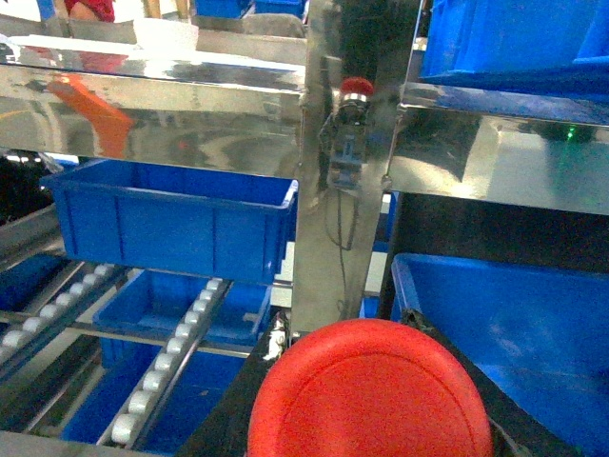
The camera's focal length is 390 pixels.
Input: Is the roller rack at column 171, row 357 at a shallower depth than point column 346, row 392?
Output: no
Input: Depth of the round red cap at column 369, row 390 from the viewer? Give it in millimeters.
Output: 63mm
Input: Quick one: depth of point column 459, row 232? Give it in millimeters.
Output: 491mm
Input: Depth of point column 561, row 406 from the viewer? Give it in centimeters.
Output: 52cm
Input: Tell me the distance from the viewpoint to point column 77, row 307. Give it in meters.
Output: 0.65m
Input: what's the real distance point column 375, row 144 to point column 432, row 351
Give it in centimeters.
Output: 10cm
